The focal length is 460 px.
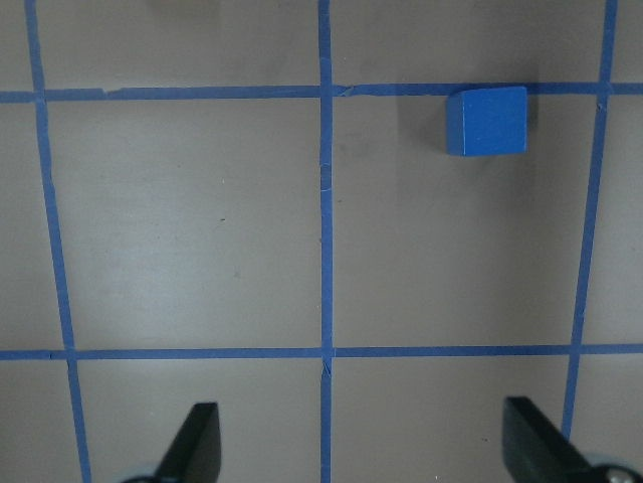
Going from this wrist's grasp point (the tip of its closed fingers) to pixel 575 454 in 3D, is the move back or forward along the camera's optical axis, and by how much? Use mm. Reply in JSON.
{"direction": "back", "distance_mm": 48}

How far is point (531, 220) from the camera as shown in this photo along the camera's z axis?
42.2 centimetres

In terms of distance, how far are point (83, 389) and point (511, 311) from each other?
0.42 meters

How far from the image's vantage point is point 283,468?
472 millimetres

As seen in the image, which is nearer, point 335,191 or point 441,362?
point 335,191

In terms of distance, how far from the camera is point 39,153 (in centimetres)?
40.7

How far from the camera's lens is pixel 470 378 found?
0.45 m

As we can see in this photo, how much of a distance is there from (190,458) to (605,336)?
17.66 inches

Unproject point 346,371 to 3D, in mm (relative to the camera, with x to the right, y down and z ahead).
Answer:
(18, 129, 451)

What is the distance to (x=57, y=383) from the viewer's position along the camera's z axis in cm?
45.2

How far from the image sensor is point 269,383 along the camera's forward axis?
45.3 centimetres

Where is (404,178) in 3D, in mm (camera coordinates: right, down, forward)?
(68, -53, 413)

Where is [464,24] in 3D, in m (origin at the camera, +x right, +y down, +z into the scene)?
(0.115, -0.178, 0.387)

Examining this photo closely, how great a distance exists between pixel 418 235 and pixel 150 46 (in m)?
0.28

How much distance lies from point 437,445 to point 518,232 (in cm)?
22.7

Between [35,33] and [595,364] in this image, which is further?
[595,364]

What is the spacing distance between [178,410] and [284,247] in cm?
19.8

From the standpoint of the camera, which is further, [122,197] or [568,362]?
[568,362]

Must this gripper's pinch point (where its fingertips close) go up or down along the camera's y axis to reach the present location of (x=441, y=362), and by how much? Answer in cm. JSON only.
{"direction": "down", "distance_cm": 6.0}

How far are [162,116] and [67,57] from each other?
0.09m

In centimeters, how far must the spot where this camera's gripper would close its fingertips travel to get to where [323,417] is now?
32.4

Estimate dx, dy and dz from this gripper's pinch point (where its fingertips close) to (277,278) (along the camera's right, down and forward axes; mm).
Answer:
(-57, -23, 272)

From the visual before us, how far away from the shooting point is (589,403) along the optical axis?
1.507ft

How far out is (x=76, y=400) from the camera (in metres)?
0.46

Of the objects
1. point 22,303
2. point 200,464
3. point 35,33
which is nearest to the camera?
point 200,464

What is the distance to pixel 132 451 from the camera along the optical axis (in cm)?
46.8

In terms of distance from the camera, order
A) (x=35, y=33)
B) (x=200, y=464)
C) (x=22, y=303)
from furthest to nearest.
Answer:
1. (x=22, y=303)
2. (x=35, y=33)
3. (x=200, y=464)
